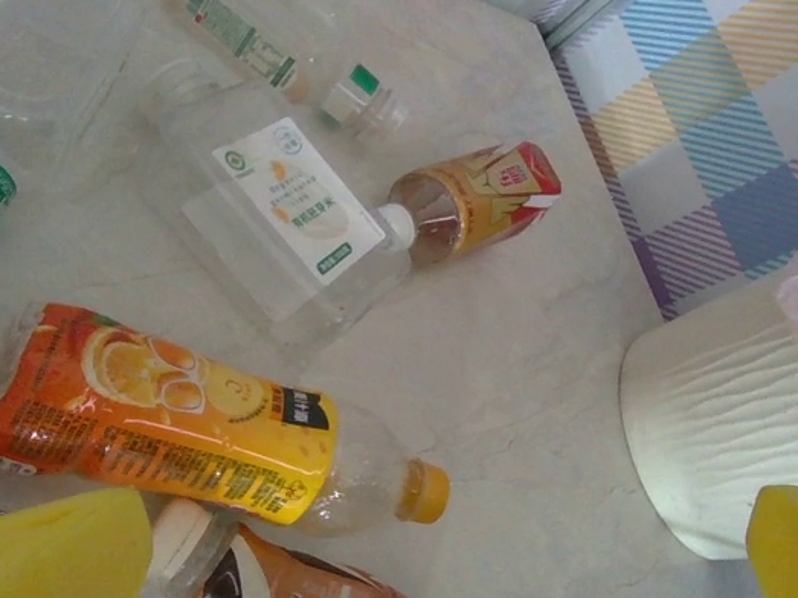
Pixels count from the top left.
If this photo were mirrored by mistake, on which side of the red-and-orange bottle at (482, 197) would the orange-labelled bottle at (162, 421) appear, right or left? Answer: right
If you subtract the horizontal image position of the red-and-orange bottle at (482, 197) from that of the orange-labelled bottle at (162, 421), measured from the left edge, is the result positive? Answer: no
